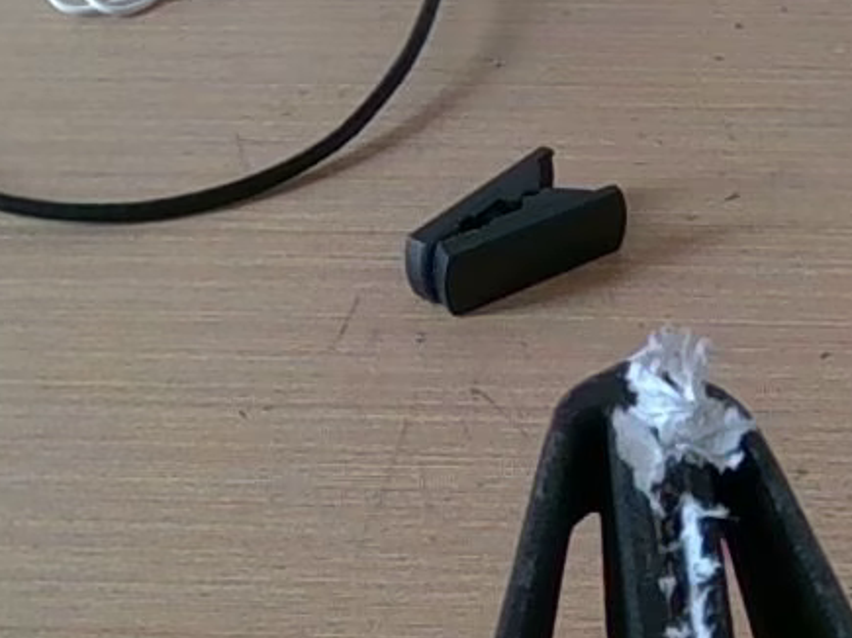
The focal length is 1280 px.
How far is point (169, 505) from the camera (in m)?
0.316
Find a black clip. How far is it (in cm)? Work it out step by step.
Pixel: (512, 229)
Edge pixels: (404, 274), (611, 186)
Span in the image = √((611 − 404)² + (274 − 186)²) = 225 px
Real span ≈ 6.4 cm
Distance = focal length × real span / span in the image = 1280 × 6.4 / 225 = 36.4 cm
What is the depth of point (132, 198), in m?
0.393
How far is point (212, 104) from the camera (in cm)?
42.5
